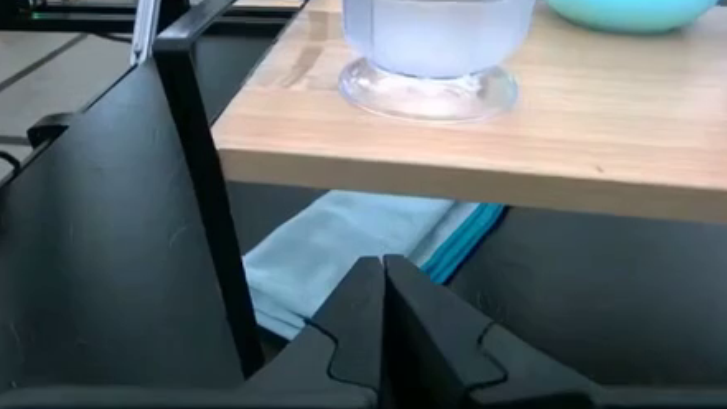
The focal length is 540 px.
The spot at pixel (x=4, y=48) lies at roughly 112.5 inches from the camera.
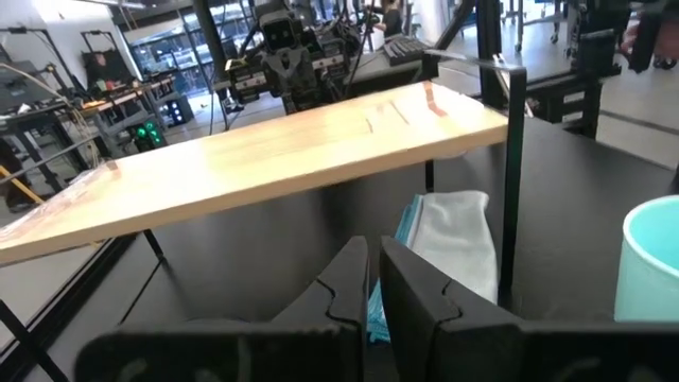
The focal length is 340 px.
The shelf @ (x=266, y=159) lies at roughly 10.7 inches from the camera.
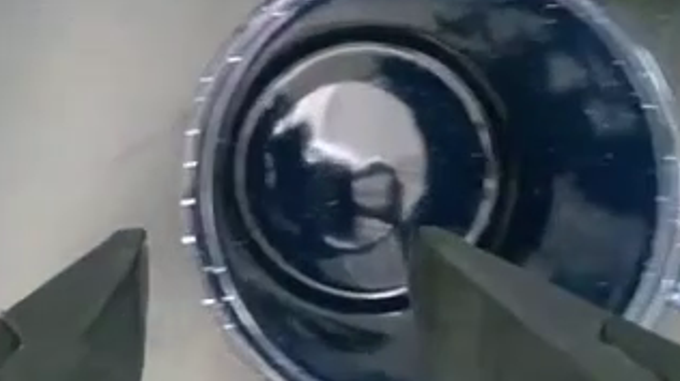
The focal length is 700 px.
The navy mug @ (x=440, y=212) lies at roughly 8.6 inches from the camera.
